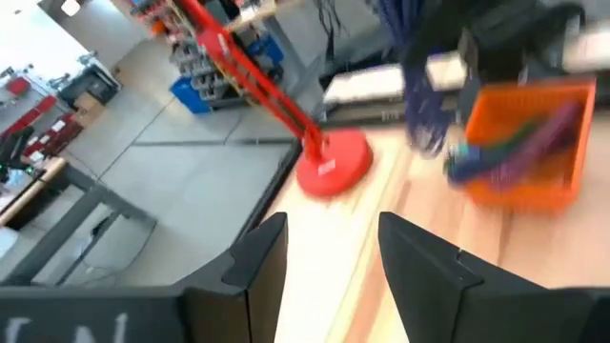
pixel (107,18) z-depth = 5.07m
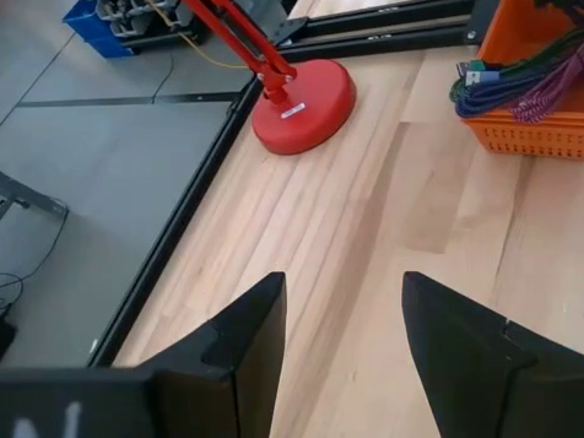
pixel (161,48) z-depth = 3.21m
